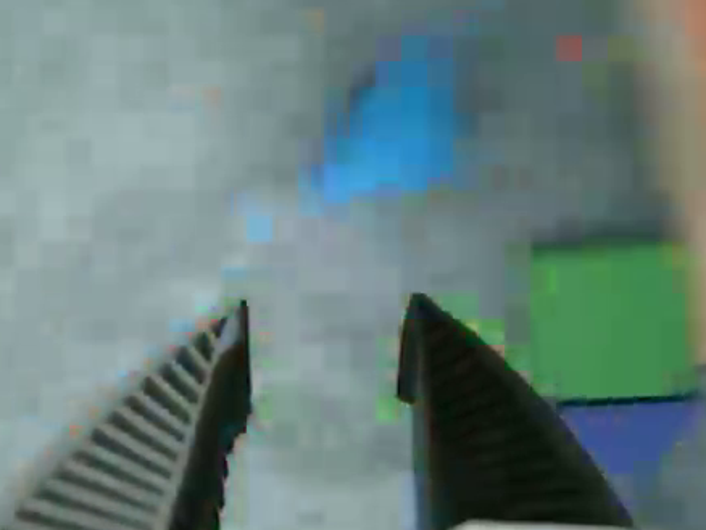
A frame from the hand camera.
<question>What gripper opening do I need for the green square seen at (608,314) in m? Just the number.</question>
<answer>0.036</answer>
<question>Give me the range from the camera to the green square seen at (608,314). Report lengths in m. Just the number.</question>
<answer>0.167</answer>
